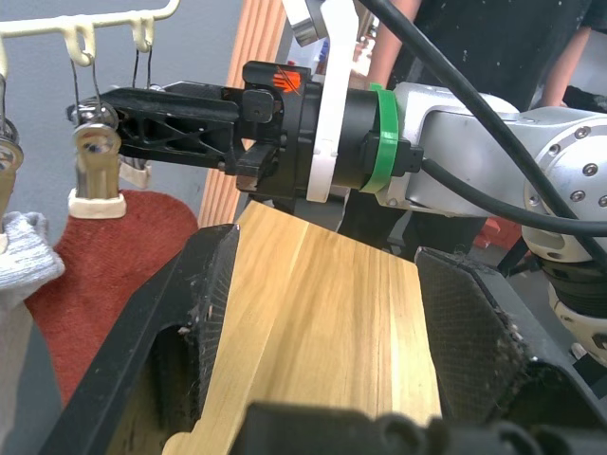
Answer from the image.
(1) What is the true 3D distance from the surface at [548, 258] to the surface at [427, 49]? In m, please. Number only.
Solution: 0.129
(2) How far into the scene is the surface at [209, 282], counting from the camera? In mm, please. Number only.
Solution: 70
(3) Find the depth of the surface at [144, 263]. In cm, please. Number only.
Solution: 14.8
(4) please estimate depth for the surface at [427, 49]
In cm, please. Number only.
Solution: 11.8
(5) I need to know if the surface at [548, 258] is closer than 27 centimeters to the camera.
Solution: yes
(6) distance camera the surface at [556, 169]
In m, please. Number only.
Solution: 0.155
